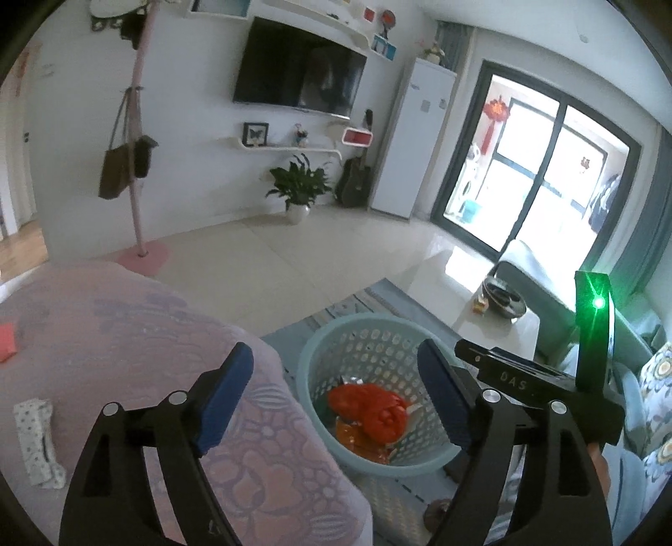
The camera is separated from the point at (x=389, y=217) by 2.62 m.
The camera sees the point at (x=348, y=397) at a depth of 0.41 m.
Ranking the point at (x=309, y=253) and the point at (x=118, y=317) by depth, the farther comes out as the point at (x=309, y=253).
Along the camera's viewing axis, the point at (x=432, y=72) is 1.71 m out.
The camera sees the point at (x=276, y=110) at a depth of 1.52 m.
From the point at (x=389, y=217) to the point at (x=309, y=253) it is 1.24 m.
